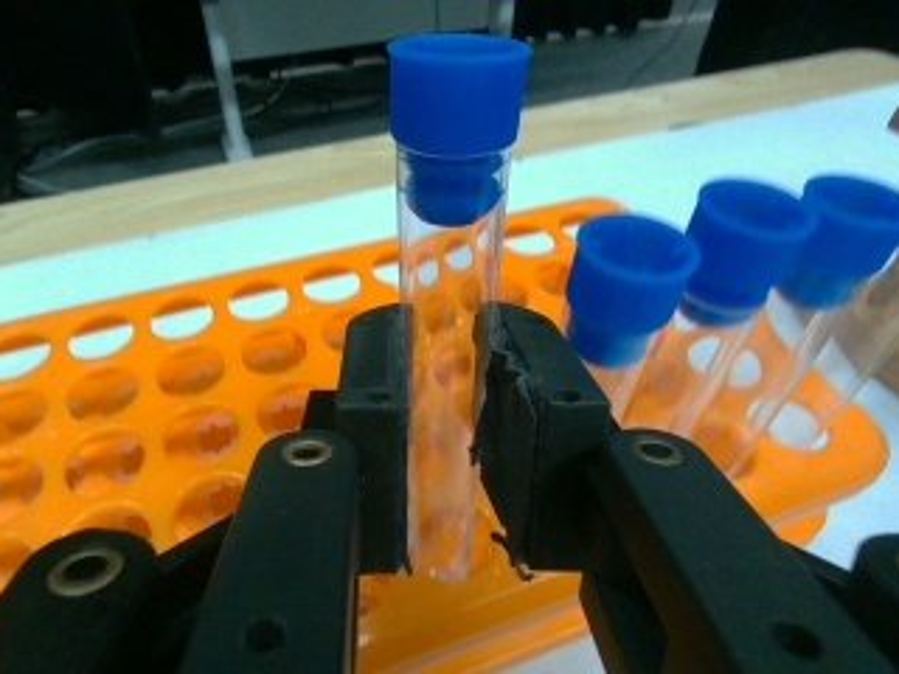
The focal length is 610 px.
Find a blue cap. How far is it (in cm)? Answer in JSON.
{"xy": [633, 265], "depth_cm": 8.2}
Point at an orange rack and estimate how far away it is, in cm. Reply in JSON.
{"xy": [43, 428], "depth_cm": 14.9}
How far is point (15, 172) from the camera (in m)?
1.564
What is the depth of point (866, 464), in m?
0.140
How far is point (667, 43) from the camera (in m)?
2.274
